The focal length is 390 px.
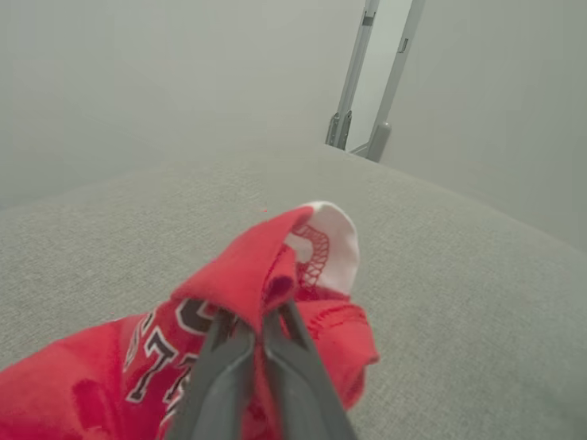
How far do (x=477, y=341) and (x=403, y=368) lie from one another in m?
0.08

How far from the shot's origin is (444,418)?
216 mm

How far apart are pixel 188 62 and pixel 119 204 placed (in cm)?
49.1

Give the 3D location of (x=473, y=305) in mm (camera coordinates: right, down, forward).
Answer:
(146, 70, 321)

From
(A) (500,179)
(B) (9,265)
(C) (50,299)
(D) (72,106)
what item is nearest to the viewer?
(C) (50,299)

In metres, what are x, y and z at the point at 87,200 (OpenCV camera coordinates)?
(-0.181, -0.017, 0.335)

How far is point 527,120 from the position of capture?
920 mm

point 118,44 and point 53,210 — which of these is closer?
point 53,210

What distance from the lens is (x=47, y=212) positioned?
0.30 meters

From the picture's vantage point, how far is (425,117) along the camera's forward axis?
108.4cm

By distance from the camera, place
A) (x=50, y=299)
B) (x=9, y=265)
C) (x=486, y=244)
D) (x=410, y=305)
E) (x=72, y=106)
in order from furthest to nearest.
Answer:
(x=72, y=106) → (x=486, y=244) → (x=410, y=305) → (x=9, y=265) → (x=50, y=299)

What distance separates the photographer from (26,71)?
1.726 feet

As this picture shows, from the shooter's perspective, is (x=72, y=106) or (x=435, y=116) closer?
(x=72, y=106)

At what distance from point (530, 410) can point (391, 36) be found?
105.5 cm

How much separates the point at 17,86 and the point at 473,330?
0.62 metres

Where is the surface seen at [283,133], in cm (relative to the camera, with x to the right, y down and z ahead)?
(-3.0, -23.0, 108.8)

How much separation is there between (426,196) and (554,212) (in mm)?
607

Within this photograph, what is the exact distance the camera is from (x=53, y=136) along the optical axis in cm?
59.0

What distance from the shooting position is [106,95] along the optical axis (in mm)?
636

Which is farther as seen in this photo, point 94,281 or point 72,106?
point 72,106

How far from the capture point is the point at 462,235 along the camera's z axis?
431 mm

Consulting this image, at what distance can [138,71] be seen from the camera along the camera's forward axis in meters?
0.67

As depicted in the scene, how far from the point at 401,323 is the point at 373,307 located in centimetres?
2.2
